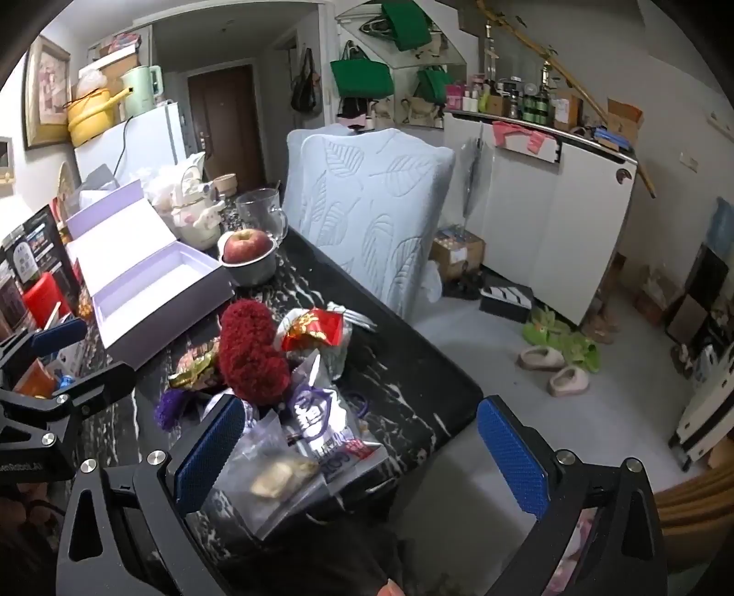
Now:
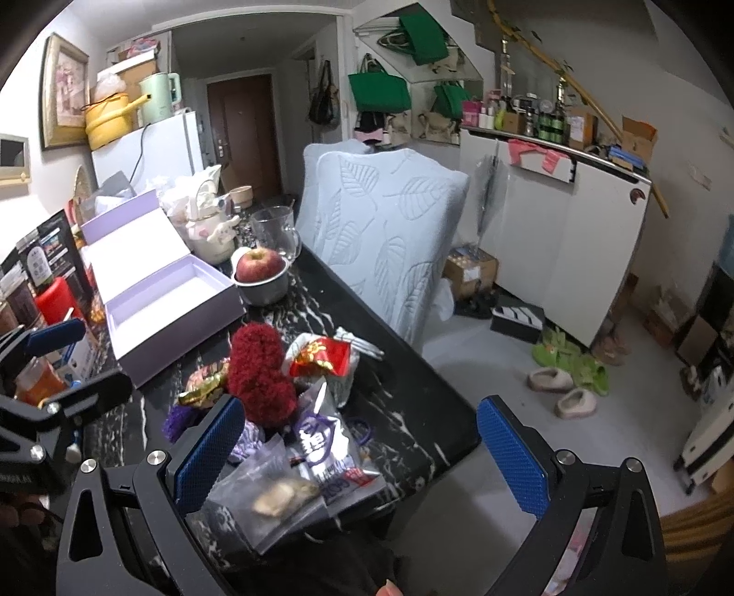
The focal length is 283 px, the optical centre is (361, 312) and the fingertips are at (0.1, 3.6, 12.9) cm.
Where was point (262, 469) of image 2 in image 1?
[257, 447]
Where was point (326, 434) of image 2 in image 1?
[322, 407]
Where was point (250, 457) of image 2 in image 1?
[245, 436]
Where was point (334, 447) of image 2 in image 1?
[332, 420]
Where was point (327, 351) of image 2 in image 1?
[319, 322]
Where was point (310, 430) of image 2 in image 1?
[305, 404]
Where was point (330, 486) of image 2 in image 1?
[330, 461]
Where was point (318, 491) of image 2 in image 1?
[317, 468]
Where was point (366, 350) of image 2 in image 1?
[359, 321]
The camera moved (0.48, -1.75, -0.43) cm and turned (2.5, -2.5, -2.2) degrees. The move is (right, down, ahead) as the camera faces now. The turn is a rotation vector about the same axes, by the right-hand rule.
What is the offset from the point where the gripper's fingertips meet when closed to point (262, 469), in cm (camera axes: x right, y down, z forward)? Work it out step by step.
Same point in image 1: (257, 447)
Lens distortion: too large to triangulate
Estimated depth ≈ 20.0 cm
Right of the camera ≈ -8.3 cm
Down from the camera ≈ 13.0 cm
Offset = (right, down, depth) - fingertips = (-8.3, 13.0, 20.0) - (0.1, 3.6, 12.9) = (-8.4, 9.4, 7.1) cm
Between the fingers? no
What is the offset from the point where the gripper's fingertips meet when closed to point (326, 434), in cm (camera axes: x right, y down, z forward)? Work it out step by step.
Same point in image 1: (322, 407)
Lens distortion: too large to triangulate
Estimated depth ≈ 23.0 cm
Right of the camera ≈ -3.0 cm
Down from the camera ≈ 10.6 cm
Offset = (right, down, depth) - fingertips = (-3.0, 10.6, 23.0) - (0.1, 3.6, 12.9) = (-3.1, 7.0, 10.1) cm
Between the fingers? no
